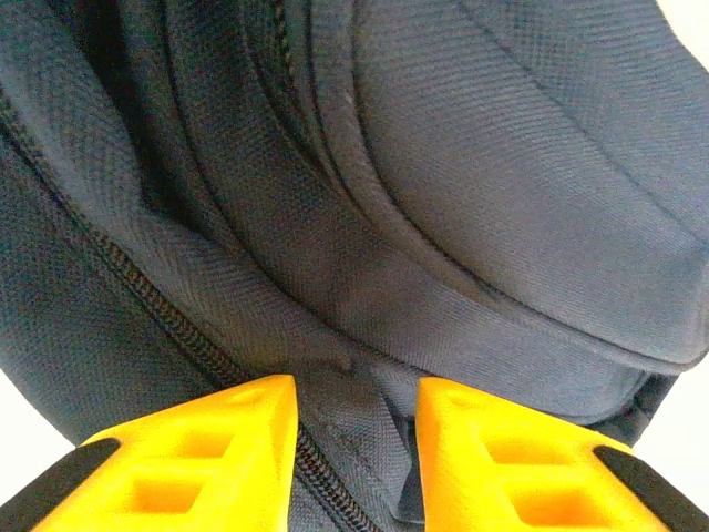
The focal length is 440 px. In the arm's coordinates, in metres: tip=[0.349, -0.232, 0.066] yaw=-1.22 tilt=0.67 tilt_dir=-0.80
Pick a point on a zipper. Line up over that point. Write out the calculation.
Zipper: pixel (167, 321)
Spot straight below the gripper: (344, 414)
Offset right in the image: about -0.033 m
Offset up in the image: about 0.025 m
Image right, in the arm's axes = (cos(yaw), sin(yaw)) = (cos(-1.22), sin(-1.22)) = (0.344, -0.939)
Image up, in the arm's axes = (-sin(yaw), cos(yaw)) = (0.939, 0.344)
Move = offset right * image right + offset up * image up = -0.033 * (0.344, -0.939) + 0.025 * (0.939, 0.344) = (0.012, 0.040) m
Target = tip + move = (0.349, -0.232) + (0.012, 0.040) = (0.361, -0.192) m
Distance to move = sqrt(0.012^2 + 0.040^2) = 0.042 m
Already lined up (within 0.02 m)? 0.042 >= 0.02, so no
